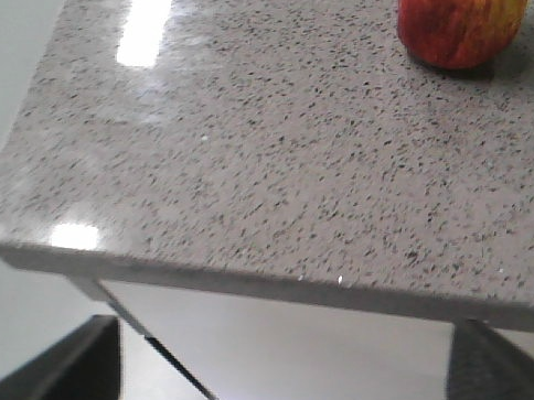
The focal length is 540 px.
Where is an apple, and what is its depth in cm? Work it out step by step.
Position in the image: (457, 18)
Edge pixels: (398, 21), (520, 21)
Size in pixels = 520 − 398 = 122 px
Real size ≈ 5.8 cm
Distance = focal length × real size ÷ size in pixels = 540 × 5.8 ÷ 122 = 25.7 cm
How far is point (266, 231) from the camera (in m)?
0.255
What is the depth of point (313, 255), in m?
0.250
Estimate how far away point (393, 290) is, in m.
0.246
